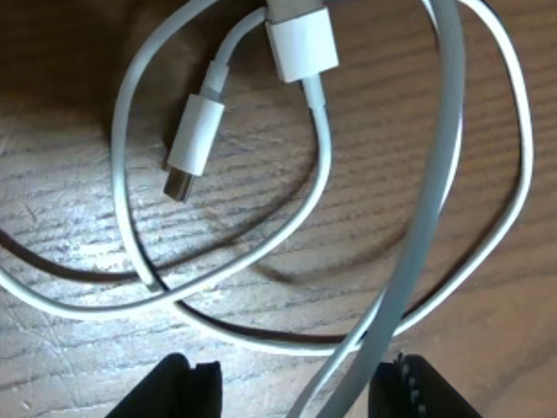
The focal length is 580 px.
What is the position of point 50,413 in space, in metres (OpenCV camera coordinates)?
(-0.059, 0.053, 0.153)

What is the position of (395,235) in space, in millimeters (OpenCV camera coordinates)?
(32, 7, 159)

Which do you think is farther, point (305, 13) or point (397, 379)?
point (305, 13)

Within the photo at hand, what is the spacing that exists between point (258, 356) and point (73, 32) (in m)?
0.097

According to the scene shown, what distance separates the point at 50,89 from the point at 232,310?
0.234 feet

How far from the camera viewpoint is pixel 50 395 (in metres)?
0.151

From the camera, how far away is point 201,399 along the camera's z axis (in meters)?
0.097

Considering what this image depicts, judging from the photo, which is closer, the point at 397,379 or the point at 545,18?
the point at 397,379

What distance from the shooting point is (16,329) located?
0.141 meters

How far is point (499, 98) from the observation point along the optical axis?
0.492 ft

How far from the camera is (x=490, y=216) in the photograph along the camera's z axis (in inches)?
6.50

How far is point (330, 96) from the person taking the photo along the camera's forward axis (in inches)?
5.42

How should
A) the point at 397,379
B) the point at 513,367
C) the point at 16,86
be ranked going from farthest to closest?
the point at 513,367
the point at 16,86
the point at 397,379

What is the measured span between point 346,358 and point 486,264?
51mm

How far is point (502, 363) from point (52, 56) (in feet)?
0.537

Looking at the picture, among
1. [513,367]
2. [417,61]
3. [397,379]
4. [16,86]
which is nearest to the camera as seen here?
[397,379]

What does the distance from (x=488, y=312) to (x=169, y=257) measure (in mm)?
102

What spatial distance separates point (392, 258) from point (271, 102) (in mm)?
58

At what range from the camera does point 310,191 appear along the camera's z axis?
144mm

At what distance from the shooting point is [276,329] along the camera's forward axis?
0.161 meters

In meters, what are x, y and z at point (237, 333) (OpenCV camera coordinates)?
(-0.011, 0.033, 0.158)

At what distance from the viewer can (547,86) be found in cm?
15.3
